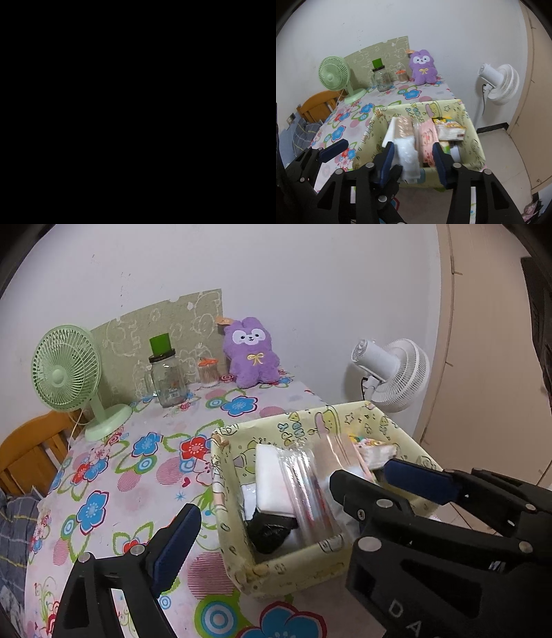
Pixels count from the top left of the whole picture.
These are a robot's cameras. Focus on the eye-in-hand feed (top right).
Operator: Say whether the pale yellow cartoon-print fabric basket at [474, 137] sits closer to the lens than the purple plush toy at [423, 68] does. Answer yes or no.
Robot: yes
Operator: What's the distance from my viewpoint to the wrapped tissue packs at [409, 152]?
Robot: 115 mm
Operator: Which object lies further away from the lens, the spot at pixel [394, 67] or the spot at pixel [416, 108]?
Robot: the spot at pixel [394, 67]
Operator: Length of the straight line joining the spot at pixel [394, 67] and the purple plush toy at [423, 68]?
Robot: 219 mm
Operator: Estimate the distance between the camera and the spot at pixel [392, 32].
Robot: 464 mm
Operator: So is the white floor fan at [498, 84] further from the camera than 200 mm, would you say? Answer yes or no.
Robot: yes
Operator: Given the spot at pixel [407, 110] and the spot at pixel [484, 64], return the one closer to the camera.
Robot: the spot at pixel [407, 110]
